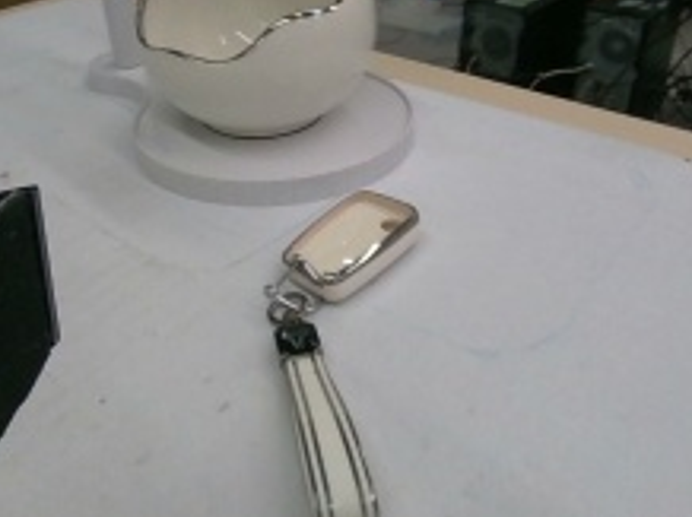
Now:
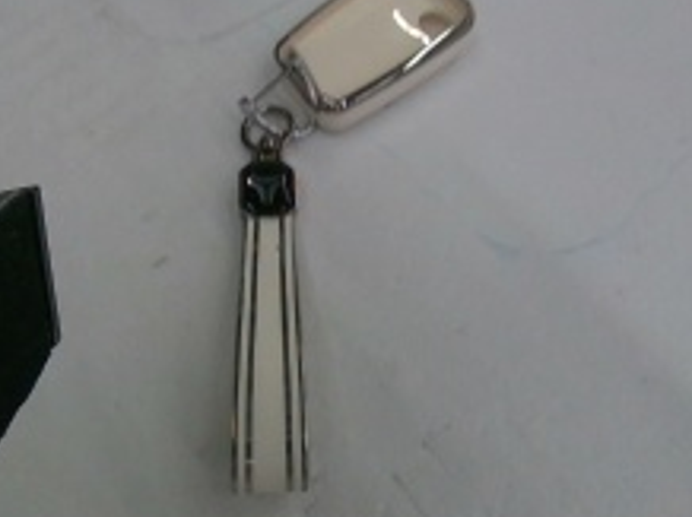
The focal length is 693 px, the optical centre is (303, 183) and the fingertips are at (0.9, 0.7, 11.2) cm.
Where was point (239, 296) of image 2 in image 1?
[295, 411]
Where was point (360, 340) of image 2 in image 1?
[395, 431]
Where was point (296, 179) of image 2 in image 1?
[318, 331]
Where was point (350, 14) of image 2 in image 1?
[331, 228]
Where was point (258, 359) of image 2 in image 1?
[323, 447]
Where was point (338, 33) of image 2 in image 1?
[325, 239]
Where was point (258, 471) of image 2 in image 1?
[338, 508]
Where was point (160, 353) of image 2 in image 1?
[237, 468]
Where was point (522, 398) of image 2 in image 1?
[532, 446]
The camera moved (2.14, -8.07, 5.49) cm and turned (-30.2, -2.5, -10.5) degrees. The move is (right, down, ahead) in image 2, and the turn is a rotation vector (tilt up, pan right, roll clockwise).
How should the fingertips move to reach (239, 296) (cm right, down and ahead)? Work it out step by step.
In image 1: (295, 411)
Lens distortion: small
With the camera's turn undone = (295, 411) rotated by (30.2, 2.5, 10.5) degrees = (319, 35)
Parallax in y = 35 - 296 = -261 px
Pixels from centre = 35 - 183 = -148 px
Depth = (focal length × move down - pixels from centre × move ahead) / parallax = (693 × (-8.07) - (-148) × 5.49) / (-261) = (-5592.51 - (-812.52)) / (-261) = -4779.99 / (-261) = 18.3 cm
Right of the camera = (x - centre x) × depth / focal length = (239 - 303) × 18.3 / 693 = -1.7 cm
Down from the camera = (y - centre y) × depth / focal length = (296 - 183) × 18.3 / 693 = 3.0 cm
Offset = (right, down, depth) - fingertips = (-1.7, 3.0, 18.3) - (0.9, 0.7, 11.2) = (-2.6, 2.3, 7.1) cm
Is that point where the fingertips would close? no
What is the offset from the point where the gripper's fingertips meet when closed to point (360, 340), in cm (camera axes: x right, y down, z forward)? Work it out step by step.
In image 1: (395, 431)
Lens distortion: small
With the camera's turn undone = (395, 431) rotated by (30.2, 2.5, 10.5) degrees = (410, 72)
Parallax in y = 72 - 340 = -268 px
Pixels from centre = 72 - 183 = -111 px
Depth = (focal length × move down - pixels from centre × move ahead) / parallax = (693 × (-8.07) - (-111) × 5.49) / (-268) = (-5592.51 - (-609.39)) / (-268) = -4983.12 / (-268) = 18.6 cm
Right of the camera = (x - centre x) × depth / focal length = (360 - 303) × 18.6 / 693 = 1.5 cm
Down from the camera = (y - centre y) × depth / focal length = (340 - 183) × 18.6 / 693 = 4.2 cm
Offset = (right, down, depth) - fingertips = (1.5, 4.2, 18.6) - (0.9, 0.7, 11.2) = (0.6, 3.5, 7.4) cm
Is that point where the fingertips would close? no
